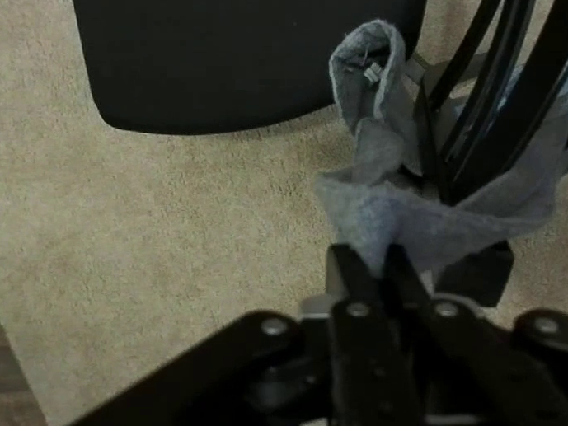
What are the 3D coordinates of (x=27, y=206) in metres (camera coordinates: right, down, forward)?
(-0.670, -0.017, 1.559)

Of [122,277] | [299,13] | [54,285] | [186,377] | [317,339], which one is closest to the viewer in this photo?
[186,377]

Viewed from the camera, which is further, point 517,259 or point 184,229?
point 184,229

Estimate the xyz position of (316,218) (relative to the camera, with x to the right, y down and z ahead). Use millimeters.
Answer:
(67, 12, 1271)

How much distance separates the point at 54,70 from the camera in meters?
1.40

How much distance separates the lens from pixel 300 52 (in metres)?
0.67

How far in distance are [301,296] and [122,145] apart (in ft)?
1.76

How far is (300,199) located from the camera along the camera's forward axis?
4.164 feet

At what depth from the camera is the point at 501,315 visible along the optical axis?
1.19 metres

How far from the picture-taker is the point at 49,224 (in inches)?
60.92

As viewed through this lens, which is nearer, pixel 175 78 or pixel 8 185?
pixel 175 78

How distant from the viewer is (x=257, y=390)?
0.12 meters

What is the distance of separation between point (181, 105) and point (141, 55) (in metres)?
0.08

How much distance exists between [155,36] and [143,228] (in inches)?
30.57

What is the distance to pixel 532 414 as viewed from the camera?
0.291 ft

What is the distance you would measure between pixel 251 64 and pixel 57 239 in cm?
104.8

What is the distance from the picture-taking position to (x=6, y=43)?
1.42 meters
